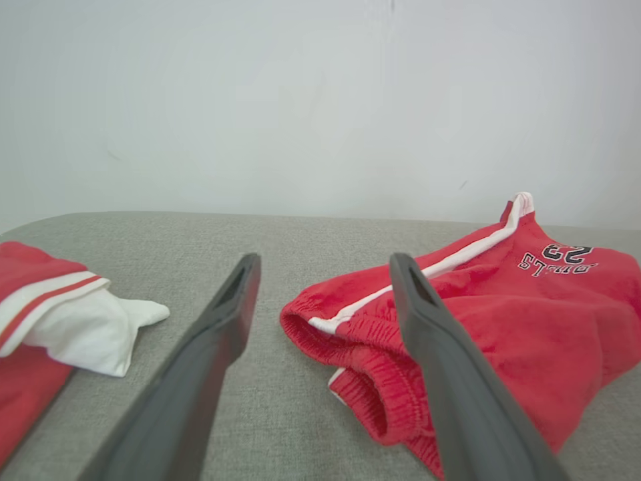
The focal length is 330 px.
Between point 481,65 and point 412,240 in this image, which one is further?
point 481,65

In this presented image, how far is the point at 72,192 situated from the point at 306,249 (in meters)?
0.414

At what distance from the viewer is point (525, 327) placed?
160mm

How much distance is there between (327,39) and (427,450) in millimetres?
457

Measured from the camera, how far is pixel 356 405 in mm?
154

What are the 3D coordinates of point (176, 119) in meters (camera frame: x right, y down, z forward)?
(-0.202, -0.171, 0.449)

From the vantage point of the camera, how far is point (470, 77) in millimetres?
468

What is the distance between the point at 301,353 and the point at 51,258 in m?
0.156

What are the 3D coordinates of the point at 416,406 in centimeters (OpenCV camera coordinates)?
(4.1, 7.0, 13.8)

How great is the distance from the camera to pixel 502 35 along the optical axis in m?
0.443

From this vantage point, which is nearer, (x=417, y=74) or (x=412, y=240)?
(x=412, y=240)

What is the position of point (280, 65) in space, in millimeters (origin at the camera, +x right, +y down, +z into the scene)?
(-54, -237, 430)

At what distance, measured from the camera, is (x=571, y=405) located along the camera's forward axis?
0.457 ft

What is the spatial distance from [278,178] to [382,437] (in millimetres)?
422

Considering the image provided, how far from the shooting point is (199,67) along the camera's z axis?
1.380 feet

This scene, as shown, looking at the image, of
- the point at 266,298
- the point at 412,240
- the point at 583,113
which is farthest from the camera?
the point at 583,113

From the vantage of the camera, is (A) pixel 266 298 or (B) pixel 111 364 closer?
(B) pixel 111 364

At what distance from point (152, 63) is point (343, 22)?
0.256m

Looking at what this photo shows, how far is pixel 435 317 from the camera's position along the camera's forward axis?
0.075m

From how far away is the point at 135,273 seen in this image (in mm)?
256

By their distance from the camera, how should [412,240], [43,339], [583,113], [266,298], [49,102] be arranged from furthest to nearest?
[583,113], [49,102], [412,240], [266,298], [43,339]

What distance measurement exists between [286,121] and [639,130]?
1.999 ft

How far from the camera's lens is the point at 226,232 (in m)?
0.323
